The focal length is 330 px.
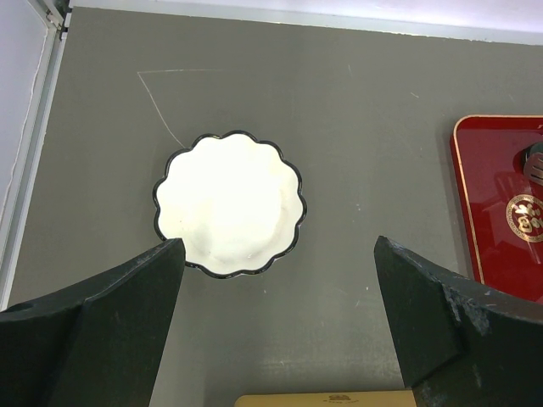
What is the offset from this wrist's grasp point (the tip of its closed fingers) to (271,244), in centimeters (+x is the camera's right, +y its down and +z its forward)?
(-0.6, 2.0, 16.9)

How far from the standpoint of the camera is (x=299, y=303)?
331 millimetres

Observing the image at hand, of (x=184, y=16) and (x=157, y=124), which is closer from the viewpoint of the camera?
(x=157, y=124)

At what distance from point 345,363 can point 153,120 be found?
32.6cm

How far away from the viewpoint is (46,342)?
64 millimetres

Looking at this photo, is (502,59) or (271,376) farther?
(502,59)

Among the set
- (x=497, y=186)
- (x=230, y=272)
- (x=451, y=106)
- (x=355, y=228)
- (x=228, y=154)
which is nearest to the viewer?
(x=230, y=272)

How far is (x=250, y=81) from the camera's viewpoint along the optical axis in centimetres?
39.3

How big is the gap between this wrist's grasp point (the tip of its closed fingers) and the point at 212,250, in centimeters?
18.4

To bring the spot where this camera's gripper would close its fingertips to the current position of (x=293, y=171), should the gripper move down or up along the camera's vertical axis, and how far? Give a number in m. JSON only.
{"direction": "up", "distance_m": 0.050}

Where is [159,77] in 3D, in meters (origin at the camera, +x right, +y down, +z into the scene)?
(-0.136, -0.148, 0.385)

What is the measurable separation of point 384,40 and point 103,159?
1.225ft

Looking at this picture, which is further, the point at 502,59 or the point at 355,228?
the point at 502,59

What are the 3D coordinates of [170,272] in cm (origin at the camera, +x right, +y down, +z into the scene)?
(-4.2, 2.7, 13.3)

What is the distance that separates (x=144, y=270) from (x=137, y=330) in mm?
18

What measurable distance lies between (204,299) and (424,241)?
241mm

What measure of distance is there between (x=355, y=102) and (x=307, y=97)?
2.32 inches

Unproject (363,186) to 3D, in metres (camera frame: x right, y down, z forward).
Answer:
(0.098, -0.020, 0.370)

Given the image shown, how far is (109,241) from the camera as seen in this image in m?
0.332

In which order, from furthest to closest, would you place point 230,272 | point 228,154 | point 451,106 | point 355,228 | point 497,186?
point 451,106, point 497,186, point 355,228, point 228,154, point 230,272

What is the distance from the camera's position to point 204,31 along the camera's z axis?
0.407 meters

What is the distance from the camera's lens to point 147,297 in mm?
111

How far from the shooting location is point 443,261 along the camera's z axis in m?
0.354

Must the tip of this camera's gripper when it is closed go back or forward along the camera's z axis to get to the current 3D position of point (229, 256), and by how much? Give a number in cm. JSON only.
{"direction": "forward", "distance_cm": 17.0}

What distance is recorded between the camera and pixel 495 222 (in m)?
0.368

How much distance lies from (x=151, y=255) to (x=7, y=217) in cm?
32.2

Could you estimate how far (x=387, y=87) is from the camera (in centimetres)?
40.7
